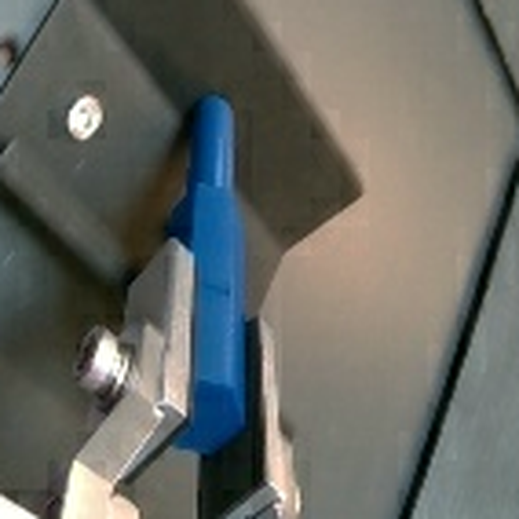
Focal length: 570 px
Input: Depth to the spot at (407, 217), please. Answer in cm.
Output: 31.3
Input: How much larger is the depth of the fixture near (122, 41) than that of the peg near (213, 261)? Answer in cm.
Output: 4.0
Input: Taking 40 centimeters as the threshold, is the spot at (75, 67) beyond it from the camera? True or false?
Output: False.
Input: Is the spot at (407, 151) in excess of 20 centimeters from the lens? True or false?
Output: True.
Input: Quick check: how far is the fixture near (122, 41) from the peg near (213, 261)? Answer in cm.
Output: 7.8
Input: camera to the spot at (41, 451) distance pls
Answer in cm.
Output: 19.5
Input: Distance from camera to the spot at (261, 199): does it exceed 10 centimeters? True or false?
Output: True.
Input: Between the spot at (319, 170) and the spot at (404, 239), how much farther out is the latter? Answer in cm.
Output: 8.8
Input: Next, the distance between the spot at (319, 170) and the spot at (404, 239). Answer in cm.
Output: 10.5
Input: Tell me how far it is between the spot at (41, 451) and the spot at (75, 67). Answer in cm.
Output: 9.8
